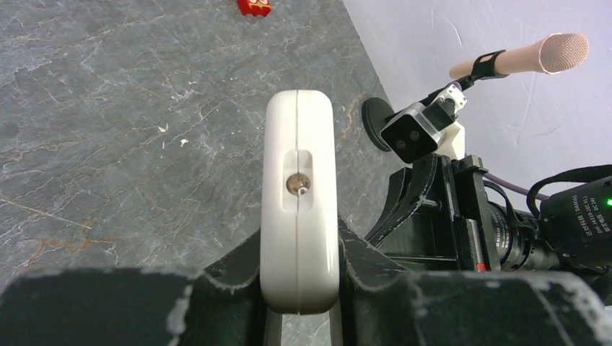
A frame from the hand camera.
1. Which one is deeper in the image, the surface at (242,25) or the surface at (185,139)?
surface at (242,25)
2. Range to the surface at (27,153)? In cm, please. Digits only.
24.3
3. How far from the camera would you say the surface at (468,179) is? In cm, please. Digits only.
21.9
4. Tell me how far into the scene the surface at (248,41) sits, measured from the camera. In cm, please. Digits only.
44.8
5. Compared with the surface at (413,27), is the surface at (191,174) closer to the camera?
Yes.
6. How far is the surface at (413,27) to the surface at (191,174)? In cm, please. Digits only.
59.4
